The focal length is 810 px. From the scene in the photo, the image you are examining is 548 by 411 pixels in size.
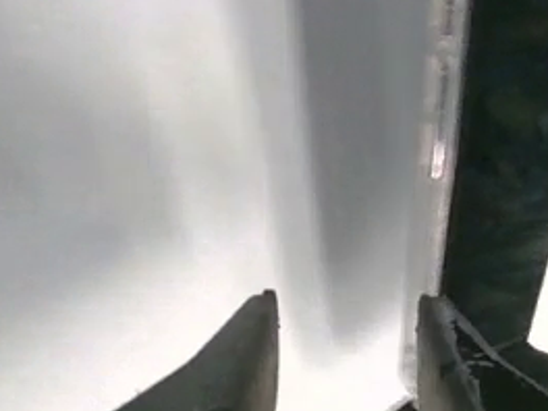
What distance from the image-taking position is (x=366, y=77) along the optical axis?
18.8 cm

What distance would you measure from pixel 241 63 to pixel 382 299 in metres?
0.094

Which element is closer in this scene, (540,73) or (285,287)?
(540,73)

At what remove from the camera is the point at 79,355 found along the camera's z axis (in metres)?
0.163

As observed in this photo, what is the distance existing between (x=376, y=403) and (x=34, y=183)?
145 millimetres

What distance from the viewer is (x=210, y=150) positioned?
0.165 m

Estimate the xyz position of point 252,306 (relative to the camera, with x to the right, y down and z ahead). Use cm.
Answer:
(-0.3, 1.7, 13.8)

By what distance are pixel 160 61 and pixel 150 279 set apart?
0.045 meters

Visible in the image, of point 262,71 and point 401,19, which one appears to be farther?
point 401,19

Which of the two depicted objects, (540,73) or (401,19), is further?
(401,19)

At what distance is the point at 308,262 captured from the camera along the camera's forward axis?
0.201 meters

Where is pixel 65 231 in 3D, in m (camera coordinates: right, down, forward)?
(-0.037, 0.005, 0.150)

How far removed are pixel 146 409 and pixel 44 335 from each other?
2.65 inches

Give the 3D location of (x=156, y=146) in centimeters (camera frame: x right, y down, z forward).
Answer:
(-2.2, -1.1, 15.6)

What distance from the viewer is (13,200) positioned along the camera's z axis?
140 millimetres

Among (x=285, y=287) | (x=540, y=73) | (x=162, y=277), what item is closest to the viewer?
(x=540, y=73)

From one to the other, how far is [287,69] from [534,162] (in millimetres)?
54

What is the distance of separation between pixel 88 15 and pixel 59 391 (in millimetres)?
73

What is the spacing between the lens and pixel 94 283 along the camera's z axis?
0.520 ft

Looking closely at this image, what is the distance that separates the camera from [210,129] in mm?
163

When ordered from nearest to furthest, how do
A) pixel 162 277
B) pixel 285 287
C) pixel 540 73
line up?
1. pixel 540 73
2. pixel 162 277
3. pixel 285 287

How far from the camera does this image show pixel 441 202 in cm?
16.7

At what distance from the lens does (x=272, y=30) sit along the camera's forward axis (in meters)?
0.164
